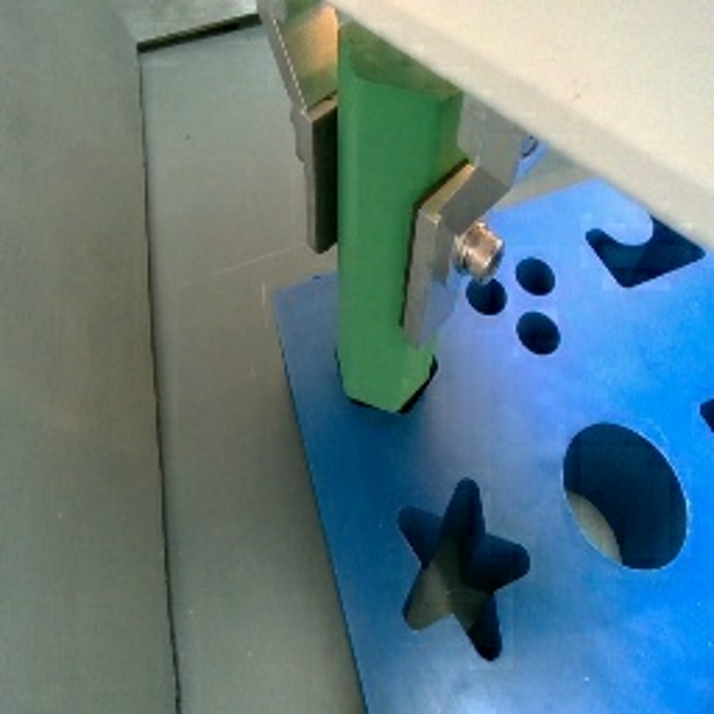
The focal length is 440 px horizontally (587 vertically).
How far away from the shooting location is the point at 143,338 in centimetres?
24.8

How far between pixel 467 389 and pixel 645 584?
78 millimetres

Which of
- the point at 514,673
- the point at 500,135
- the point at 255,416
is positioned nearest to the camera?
the point at 500,135

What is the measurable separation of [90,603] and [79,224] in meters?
0.166

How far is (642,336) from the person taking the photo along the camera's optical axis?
190mm

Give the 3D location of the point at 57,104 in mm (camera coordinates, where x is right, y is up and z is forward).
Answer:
(-192, 126, 285)

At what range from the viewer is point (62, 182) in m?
0.257

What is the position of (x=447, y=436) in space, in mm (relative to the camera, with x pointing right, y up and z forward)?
(39, -23, 172)

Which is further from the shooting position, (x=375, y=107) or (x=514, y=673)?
(x=514, y=673)

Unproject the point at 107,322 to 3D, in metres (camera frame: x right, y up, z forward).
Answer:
(-0.130, 0.015, 0.234)

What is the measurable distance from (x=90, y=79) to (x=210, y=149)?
3.68 inches

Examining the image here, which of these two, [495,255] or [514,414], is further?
[514,414]

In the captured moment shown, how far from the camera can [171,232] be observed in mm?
304

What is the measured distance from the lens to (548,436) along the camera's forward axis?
6.71 inches

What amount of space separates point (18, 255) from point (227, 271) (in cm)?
11.1

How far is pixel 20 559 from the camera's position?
0.155m

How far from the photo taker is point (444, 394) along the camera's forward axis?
181mm

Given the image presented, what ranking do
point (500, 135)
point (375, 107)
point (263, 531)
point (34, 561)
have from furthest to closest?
point (263, 531)
point (34, 561)
point (375, 107)
point (500, 135)

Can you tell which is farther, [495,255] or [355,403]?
[355,403]

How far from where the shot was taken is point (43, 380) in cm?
19.2

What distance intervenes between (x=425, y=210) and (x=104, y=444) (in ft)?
0.546

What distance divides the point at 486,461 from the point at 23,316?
0.210m

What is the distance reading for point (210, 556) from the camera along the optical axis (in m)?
0.203
